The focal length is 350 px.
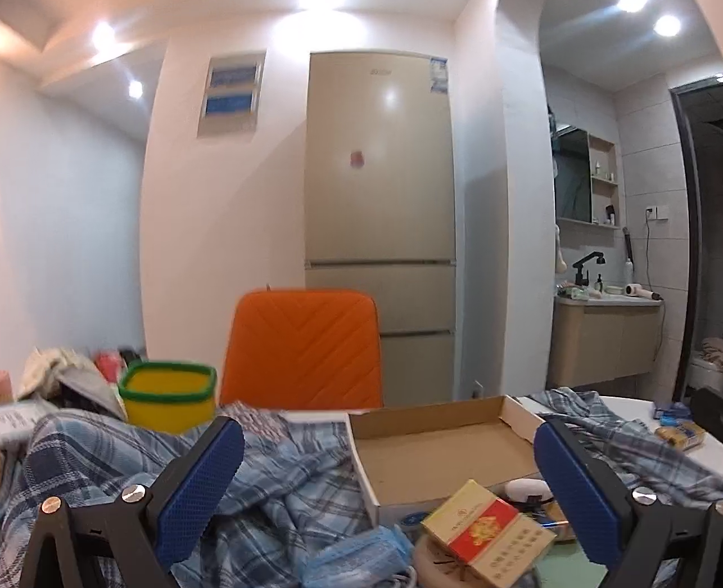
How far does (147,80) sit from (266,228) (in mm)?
1760

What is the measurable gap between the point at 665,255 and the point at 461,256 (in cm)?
129.8

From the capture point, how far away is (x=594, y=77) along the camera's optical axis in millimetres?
1606

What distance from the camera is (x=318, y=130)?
42.66 inches

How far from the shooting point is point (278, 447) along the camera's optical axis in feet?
1.326

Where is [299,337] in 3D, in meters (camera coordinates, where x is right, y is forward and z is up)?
(-0.137, 0.745, -0.095)

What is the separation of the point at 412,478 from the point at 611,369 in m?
1.584

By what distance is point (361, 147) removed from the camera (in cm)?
110.3

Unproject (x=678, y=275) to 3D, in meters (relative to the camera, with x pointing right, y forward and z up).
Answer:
(1.794, 1.345, 0.153)

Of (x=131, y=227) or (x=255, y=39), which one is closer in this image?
(x=255, y=39)

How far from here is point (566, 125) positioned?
5.481 ft

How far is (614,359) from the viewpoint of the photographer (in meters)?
1.362

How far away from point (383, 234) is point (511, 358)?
0.733 metres

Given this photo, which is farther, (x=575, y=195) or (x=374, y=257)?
(x=575, y=195)

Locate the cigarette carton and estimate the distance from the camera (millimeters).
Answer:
(487, 535), 188 millimeters

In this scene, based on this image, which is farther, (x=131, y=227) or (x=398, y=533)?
(x=131, y=227)

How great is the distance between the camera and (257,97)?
4.977ft

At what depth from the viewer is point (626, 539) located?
0.138 feet
